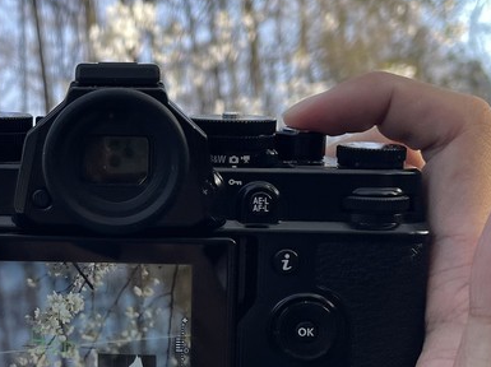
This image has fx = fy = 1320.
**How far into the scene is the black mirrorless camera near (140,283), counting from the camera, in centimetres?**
33.0 cm

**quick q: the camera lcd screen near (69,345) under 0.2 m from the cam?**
No

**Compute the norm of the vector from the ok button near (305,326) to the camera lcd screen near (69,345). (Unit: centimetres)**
6.1 cm

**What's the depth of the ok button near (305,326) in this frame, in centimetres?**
34.0 cm

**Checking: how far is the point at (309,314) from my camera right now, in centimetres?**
34.0 cm

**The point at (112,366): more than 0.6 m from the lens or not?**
No

